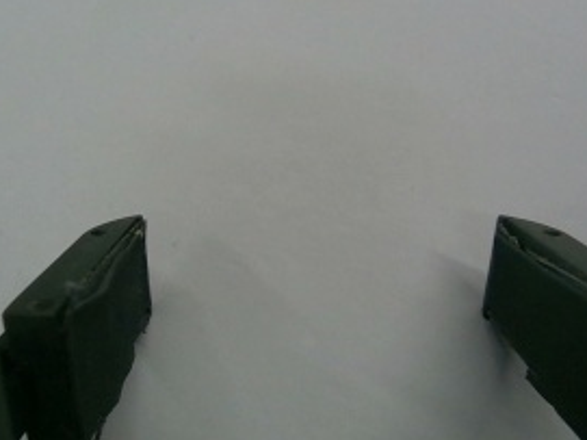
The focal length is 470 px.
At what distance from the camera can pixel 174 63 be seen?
0.140 meters

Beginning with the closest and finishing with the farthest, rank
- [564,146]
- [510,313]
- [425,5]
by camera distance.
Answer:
[510,313] < [564,146] < [425,5]

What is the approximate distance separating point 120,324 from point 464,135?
103 millimetres

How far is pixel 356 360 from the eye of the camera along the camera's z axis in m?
0.101

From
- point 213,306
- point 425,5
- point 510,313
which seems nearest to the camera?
point 510,313

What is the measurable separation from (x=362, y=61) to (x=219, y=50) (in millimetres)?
44

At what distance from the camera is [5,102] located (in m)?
0.133

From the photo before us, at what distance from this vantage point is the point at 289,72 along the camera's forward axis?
5.49 inches

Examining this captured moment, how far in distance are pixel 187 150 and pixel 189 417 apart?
0.218ft

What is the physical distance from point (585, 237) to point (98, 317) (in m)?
0.113

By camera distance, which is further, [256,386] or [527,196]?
[527,196]

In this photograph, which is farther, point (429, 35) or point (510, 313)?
point (429, 35)

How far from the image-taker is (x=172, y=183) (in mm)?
120

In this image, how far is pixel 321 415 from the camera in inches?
3.75

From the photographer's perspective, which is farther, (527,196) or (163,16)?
(163,16)

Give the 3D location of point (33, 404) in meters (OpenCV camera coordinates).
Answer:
(-0.034, 0.024, 0.061)

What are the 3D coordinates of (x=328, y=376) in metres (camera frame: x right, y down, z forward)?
(0.007, 0.033, 0.099)

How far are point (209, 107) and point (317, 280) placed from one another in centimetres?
5.9

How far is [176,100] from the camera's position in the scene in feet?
0.437

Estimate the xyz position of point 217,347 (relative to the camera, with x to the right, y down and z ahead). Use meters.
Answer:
(-0.016, 0.027, 0.100)

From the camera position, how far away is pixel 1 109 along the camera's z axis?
132 mm

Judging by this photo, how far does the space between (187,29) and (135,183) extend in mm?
59

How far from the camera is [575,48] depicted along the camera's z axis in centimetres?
15.2
